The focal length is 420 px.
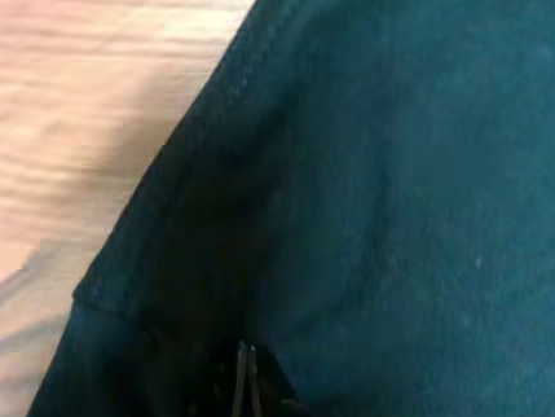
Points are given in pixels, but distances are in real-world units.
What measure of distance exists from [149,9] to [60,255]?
6.3cm

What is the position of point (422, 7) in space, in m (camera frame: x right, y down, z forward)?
(0.037, -0.052, 0.111)

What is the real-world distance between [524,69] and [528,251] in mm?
48

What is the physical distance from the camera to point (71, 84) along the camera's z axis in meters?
0.10

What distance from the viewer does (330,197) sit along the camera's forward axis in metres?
0.11

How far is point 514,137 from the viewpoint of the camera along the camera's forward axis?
11.5 centimetres

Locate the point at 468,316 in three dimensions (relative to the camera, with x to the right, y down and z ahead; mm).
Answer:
(50, 28, 112)

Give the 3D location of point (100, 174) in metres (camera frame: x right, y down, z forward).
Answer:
(-0.043, -0.008, 0.099)

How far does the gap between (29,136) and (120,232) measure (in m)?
0.03

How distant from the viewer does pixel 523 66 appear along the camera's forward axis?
11.4cm

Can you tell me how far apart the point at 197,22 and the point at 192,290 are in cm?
6.6

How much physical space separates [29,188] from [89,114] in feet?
0.08

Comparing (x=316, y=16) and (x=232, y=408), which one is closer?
(x=232, y=408)

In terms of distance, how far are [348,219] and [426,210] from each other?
0.02 m

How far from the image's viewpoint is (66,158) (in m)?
0.10

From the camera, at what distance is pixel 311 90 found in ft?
0.36

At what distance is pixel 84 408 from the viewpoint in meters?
0.10

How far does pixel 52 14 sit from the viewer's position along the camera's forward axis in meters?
0.10

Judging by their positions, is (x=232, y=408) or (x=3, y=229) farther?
(x=3, y=229)

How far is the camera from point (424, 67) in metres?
0.11
